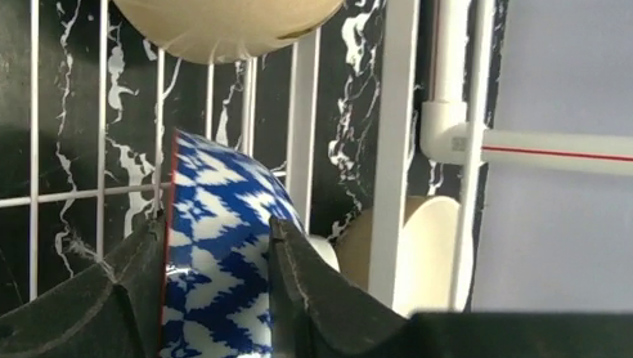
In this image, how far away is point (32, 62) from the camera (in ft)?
0.718

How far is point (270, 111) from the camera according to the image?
33.2 centimetres

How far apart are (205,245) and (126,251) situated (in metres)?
0.026

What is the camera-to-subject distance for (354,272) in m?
0.358

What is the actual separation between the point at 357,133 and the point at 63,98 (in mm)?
218

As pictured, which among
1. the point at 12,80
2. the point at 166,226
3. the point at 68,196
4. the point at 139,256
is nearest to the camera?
the point at 139,256

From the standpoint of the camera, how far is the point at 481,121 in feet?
0.701

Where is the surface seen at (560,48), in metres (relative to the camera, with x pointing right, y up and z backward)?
(0.245, 0.133, -0.599)

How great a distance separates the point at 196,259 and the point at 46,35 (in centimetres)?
14.6

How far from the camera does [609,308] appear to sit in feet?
1.854

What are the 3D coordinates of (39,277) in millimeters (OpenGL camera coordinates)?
(-122, -44, -233)

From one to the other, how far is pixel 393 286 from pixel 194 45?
13.3cm

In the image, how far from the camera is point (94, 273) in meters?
0.098

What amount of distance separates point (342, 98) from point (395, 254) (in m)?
0.160

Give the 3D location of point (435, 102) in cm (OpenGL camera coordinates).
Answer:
(9.0, 5.9, -44.5)

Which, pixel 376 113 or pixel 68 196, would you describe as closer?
pixel 68 196

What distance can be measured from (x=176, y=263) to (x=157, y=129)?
0.154 m

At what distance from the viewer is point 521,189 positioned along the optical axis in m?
0.618

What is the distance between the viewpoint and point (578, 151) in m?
0.385

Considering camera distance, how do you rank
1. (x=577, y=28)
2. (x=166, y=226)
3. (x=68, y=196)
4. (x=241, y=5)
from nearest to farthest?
(x=166, y=226) → (x=241, y=5) → (x=68, y=196) → (x=577, y=28)

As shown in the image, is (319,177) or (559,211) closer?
(319,177)

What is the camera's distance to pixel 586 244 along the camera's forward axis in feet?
1.900

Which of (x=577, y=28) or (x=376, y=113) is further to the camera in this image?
(x=577, y=28)
